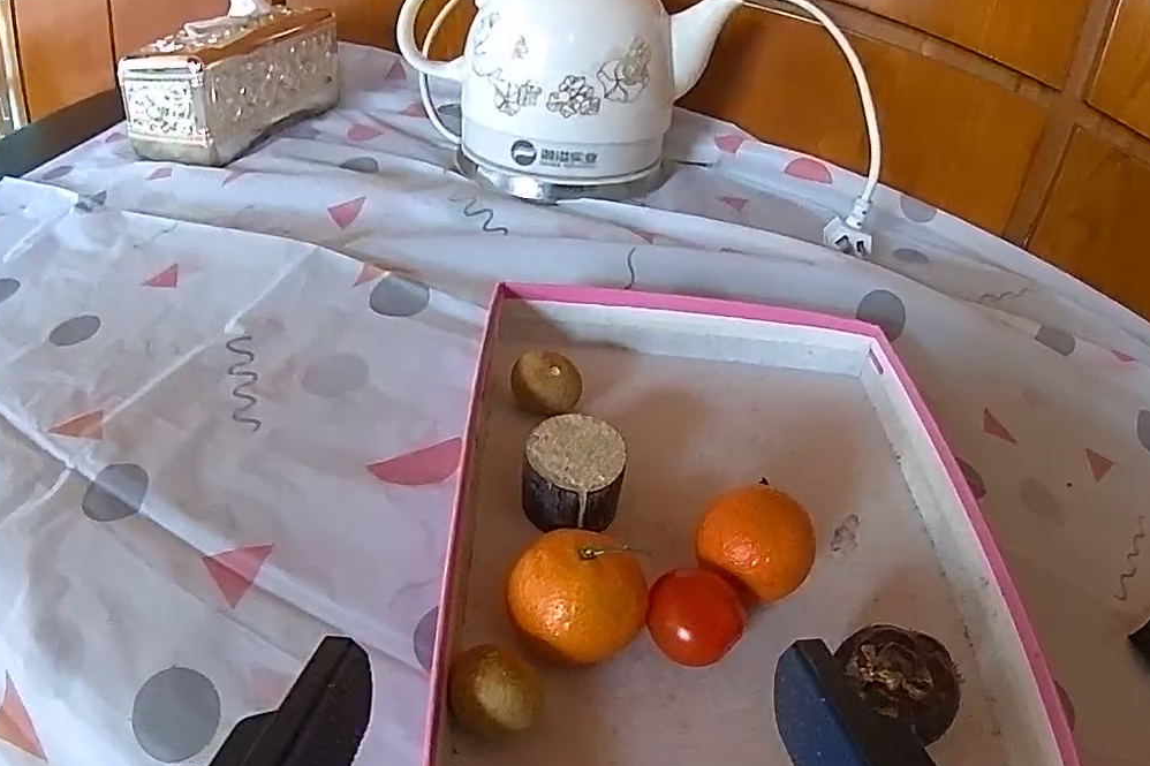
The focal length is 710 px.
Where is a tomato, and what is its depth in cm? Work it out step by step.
Location: (694, 609)
Endpoints: (695, 567), (695, 666)
Apparent span = 666 - 567 = 99 px
Actual span ≈ 3.0 cm
Distance from the camera = focal length × actual span / apparent span = 710 × 3.0 / 99 = 21.5 cm
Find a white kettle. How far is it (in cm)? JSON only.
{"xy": [573, 68], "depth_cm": 39.2}
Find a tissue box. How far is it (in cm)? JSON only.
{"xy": [207, 89], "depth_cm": 42.8}
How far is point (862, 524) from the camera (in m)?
0.264
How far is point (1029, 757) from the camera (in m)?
0.180
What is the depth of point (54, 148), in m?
0.516
